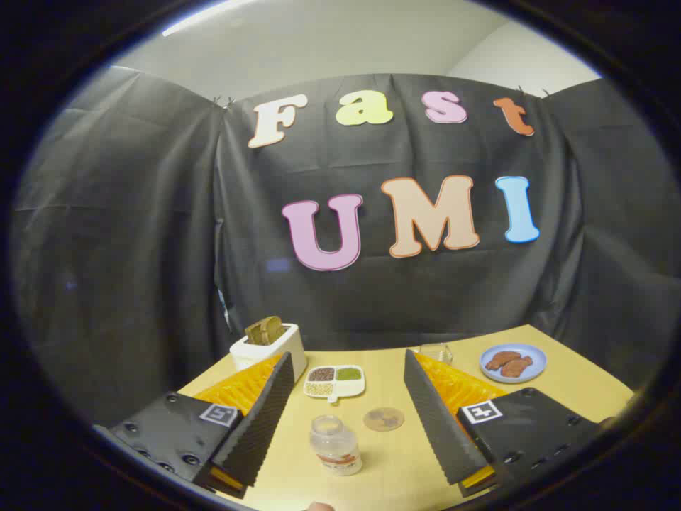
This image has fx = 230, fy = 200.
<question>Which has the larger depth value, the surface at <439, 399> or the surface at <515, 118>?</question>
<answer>The surface at <515, 118>.</answer>
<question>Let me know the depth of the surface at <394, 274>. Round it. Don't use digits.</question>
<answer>Eighty centimetres.</answer>
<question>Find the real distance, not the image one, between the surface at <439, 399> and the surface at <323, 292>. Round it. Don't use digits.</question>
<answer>Seventy-six centimetres.</answer>
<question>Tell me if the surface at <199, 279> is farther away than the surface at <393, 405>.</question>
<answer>Yes.</answer>
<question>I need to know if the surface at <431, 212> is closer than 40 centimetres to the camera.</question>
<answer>No.</answer>
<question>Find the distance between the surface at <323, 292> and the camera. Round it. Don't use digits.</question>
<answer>Eighty-three centimetres.</answer>
